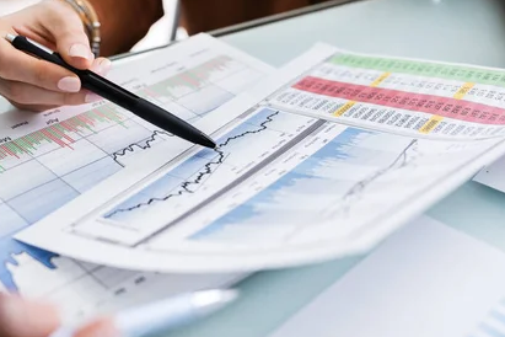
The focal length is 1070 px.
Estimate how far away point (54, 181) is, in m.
0.559
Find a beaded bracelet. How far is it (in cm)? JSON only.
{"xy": [82, 15], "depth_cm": 68.5}
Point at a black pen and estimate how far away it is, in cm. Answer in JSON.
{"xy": [118, 94], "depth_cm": 58.4}
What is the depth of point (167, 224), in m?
0.506
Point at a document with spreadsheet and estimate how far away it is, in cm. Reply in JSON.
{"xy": [307, 167], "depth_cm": 53.5}
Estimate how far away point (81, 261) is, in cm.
50.4
